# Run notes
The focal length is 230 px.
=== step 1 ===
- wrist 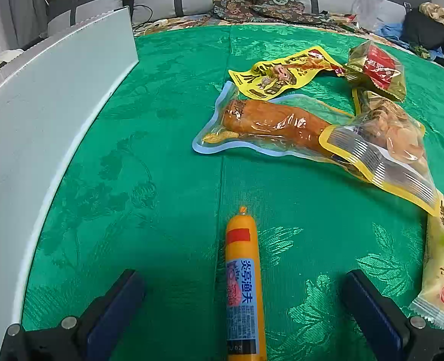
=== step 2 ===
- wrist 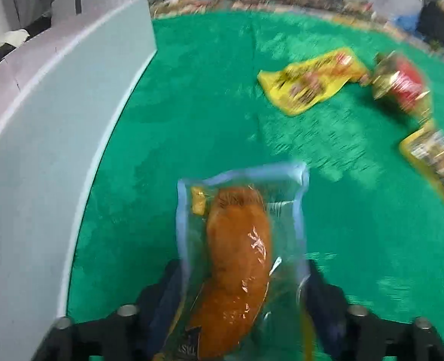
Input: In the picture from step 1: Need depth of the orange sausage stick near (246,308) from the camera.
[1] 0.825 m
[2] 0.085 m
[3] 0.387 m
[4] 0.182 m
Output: 2
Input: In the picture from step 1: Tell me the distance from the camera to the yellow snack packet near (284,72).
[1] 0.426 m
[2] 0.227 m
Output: 2
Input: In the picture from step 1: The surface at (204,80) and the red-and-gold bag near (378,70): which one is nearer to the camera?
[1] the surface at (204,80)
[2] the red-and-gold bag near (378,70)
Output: 2
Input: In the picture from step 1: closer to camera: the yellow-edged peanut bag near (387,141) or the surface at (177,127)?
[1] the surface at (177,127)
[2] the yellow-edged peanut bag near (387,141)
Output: 2
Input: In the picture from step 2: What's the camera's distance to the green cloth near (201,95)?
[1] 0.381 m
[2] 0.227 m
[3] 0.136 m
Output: 2
